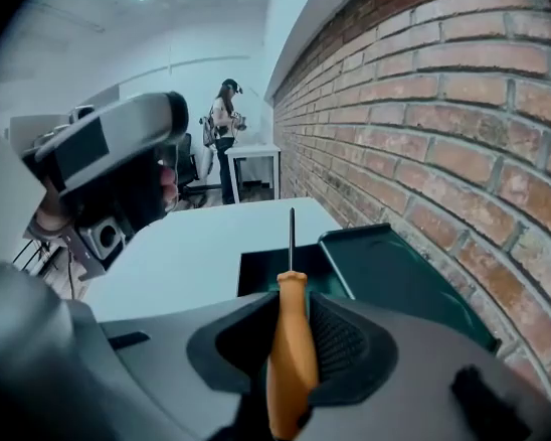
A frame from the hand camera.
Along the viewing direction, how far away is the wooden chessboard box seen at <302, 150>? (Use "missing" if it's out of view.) missing
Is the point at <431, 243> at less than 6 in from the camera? Nope.
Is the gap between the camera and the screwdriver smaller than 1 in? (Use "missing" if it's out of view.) Nope.
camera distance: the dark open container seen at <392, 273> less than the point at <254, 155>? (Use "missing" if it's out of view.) Yep.
